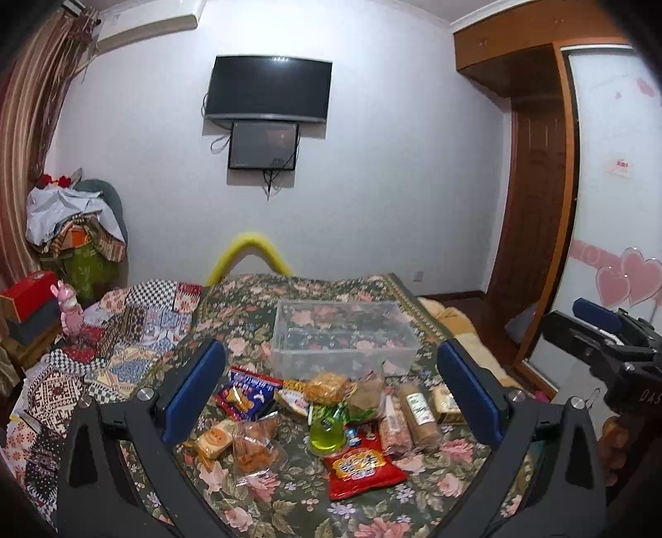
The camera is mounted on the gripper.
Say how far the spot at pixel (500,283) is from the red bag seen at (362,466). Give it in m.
That's roughly 2.37 m.

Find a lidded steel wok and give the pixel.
No lidded steel wok in view, so I can't say.

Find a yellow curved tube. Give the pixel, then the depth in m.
(249,241), 1.52 m

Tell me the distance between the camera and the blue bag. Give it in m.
I'd say 0.34 m.

